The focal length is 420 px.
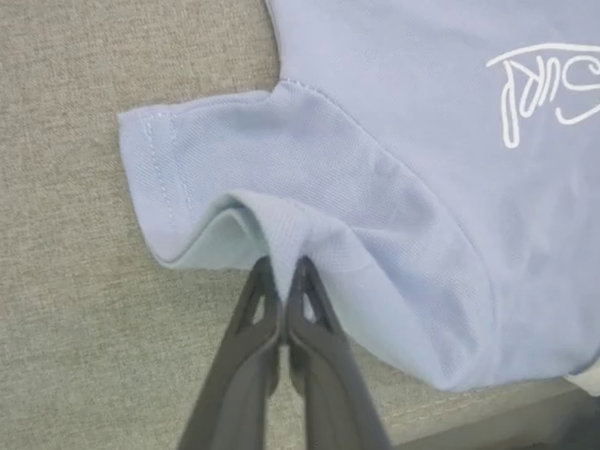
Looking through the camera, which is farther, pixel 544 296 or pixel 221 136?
pixel 544 296

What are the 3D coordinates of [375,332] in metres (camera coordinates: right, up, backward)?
(0.024, -0.035, -0.137)

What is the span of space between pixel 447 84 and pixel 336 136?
0.174ft

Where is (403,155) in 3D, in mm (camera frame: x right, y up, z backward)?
(40, 27, -168)

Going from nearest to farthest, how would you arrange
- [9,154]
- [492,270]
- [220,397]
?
1. [220,397]
2. [9,154]
3. [492,270]

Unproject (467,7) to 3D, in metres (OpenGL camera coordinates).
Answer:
(0.069, 0.090, -0.179)

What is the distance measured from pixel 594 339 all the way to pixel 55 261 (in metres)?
0.22

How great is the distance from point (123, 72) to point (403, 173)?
0.363ft

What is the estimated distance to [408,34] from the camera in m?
0.17

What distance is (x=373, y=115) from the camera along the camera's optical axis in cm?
16.7

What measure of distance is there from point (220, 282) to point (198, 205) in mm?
30

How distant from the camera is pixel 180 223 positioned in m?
0.15

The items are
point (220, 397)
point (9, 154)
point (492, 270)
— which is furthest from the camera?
point (492, 270)

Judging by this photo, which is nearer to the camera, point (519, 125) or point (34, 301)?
point (34, 301)

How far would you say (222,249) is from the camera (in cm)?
13.7

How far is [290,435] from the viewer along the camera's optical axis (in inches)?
6.62

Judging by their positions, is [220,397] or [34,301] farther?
[34,301]

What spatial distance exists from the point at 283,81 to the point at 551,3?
0.12m

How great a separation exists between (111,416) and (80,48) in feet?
0.45

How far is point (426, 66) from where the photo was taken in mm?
174

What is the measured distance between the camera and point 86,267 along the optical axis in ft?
0.48

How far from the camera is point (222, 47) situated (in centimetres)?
16.0

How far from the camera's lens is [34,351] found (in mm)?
143
